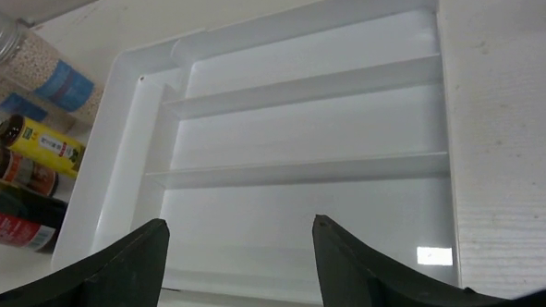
1. How far forward must the end effector still travel before its fingertips come level with the white divided tray @ (241, 130)? Use centimetres. A rough figure will do. Format: JSON
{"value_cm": 19}
2. Is the white-lidded jar @ (6, 47) less than 20 cm from where the fingers end? Format: JSON
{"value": false}
3. Question for the scene: gripper goes 32 cm ahead in its facing direction — is the small yellow bottle @ (23, 135) still beyond it? Format: JSON
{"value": false}
4. what's the side-to-side gap from the fingers to the small yellow bottle @ (23, 135)
Use centimetres. A rough figure will do. Format: JSON Positive means right.
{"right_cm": -22}
